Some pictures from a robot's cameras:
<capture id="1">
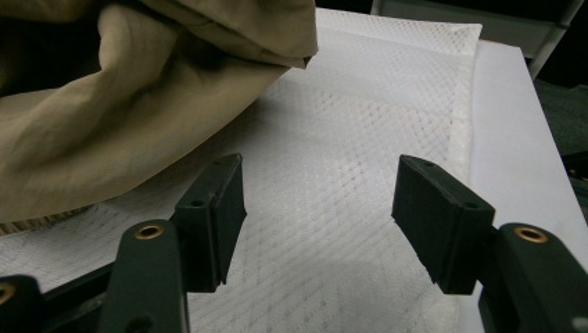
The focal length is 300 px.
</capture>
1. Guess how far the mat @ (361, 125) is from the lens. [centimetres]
20.7 cm
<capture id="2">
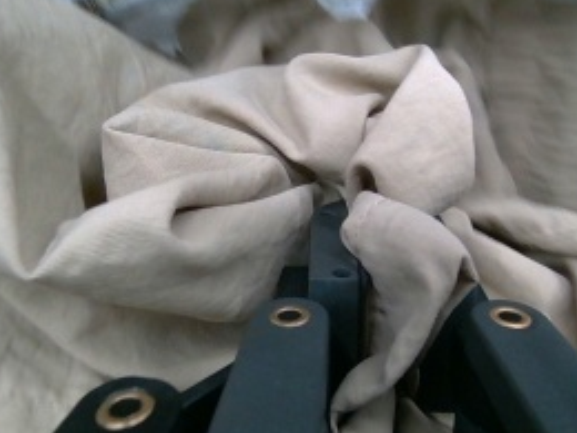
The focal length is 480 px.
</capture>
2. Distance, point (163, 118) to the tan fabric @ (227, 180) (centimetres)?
2.3 cm
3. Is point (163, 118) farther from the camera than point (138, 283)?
yes
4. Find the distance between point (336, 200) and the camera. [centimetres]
10.9 cm
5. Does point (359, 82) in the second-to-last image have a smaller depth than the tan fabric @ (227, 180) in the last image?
no
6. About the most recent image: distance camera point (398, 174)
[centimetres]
9.5 cm
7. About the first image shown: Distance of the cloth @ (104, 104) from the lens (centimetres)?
12.7 cm
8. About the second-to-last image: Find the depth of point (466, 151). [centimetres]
19.1 cm
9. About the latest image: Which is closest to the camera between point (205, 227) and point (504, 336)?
point (504, 336)
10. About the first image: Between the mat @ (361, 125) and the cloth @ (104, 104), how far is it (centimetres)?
15.0 cm
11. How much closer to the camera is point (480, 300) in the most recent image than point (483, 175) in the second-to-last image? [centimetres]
10.0 cm
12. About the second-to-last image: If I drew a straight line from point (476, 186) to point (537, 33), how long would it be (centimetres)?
146.0 cm
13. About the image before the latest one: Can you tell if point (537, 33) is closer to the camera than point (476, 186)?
no
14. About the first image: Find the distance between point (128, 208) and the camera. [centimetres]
15.3 cm
